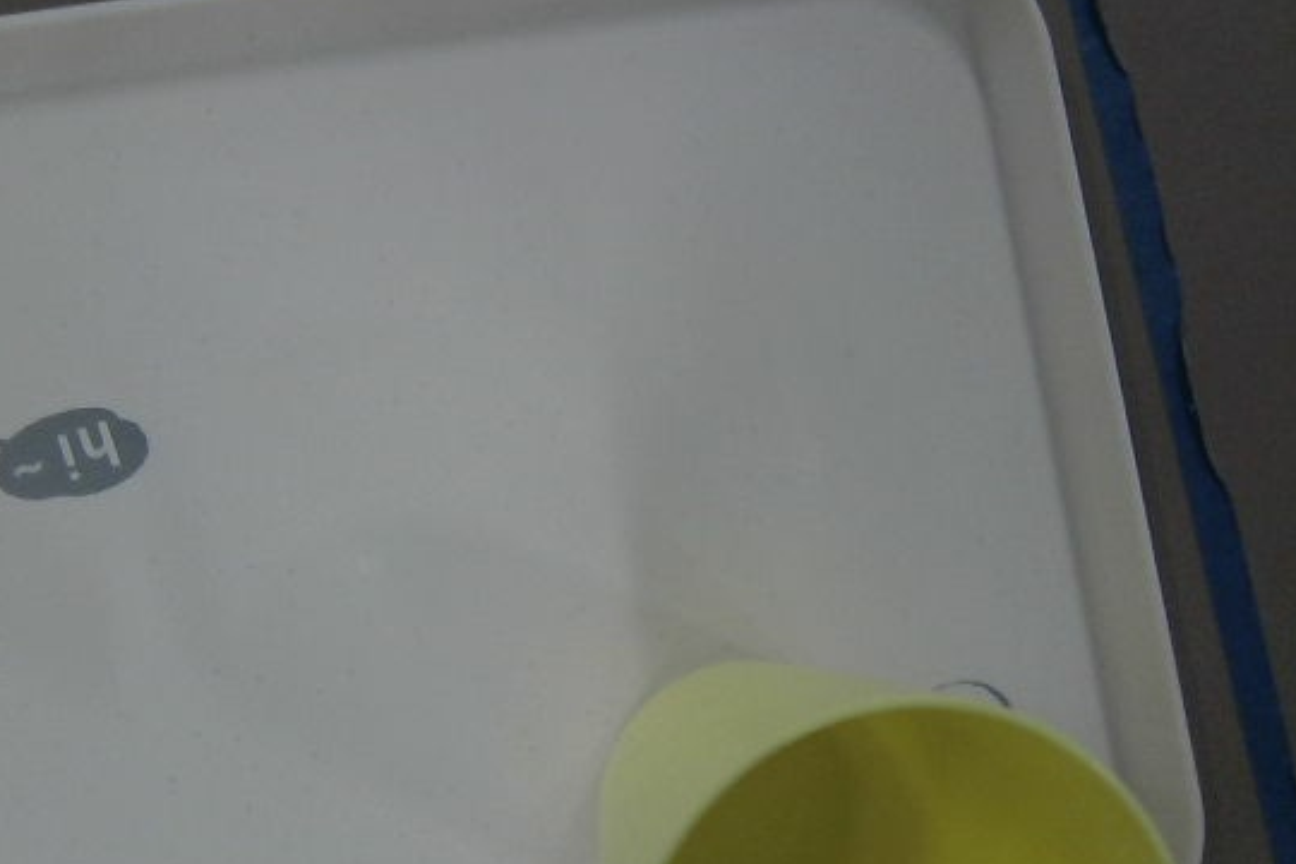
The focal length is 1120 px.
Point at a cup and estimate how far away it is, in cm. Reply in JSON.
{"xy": [802, 817], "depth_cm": 21.8}
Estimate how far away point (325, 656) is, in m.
0.213
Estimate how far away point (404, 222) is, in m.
0.220
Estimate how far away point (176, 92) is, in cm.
21.5
